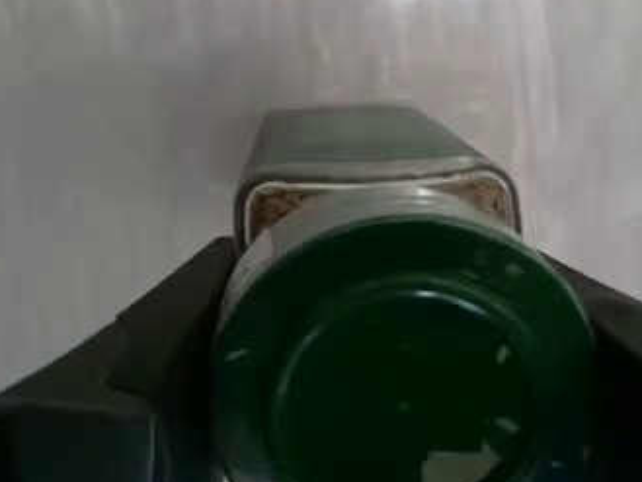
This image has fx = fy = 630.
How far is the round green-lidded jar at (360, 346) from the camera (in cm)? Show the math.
True size ≈ 4.4 cm
Edge pixels: (213, 346), (592, 346)
Apparent size = 592 - 213 = 379 px
Distance from the camera = focal length * true size / apparent size = 630 * 4.4 / 379 = 7.3 cm
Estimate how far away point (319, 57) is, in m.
0.17
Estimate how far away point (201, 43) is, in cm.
16.9
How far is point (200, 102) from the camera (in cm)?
17.3
